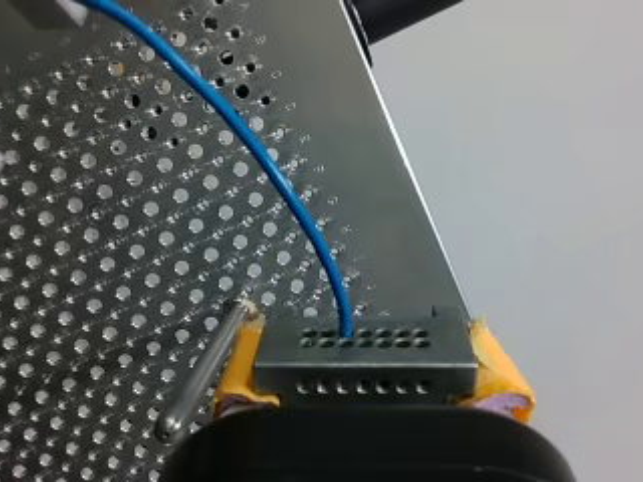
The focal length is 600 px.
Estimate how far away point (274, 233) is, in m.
0.37
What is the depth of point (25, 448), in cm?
39.9
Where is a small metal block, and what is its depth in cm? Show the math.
Pixel: (406, 360)
Endpoints: (255, 359), (472, 355)
Size in the image = √((472 − 255)² + (359 − 355)²) = 217 px
Real size ≈ 4.0 cm
Distance = focal length × real size / size in the image = 600 × 4.0 / 217 = 11.1 cm
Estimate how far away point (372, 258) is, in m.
0.38
